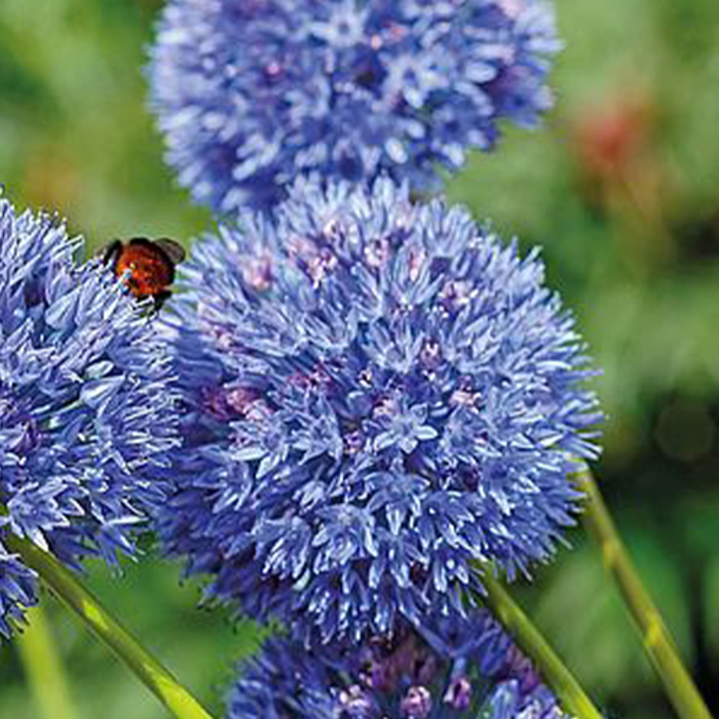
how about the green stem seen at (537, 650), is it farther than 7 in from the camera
yes
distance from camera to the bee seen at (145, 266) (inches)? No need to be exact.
The depth is 11 in.
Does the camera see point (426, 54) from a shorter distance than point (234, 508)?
no
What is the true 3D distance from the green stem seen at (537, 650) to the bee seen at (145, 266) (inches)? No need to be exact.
Close to 2 in.
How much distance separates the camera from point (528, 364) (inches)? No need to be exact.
Close to 11 in.
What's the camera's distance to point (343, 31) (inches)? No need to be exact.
Estimated at 12 in.
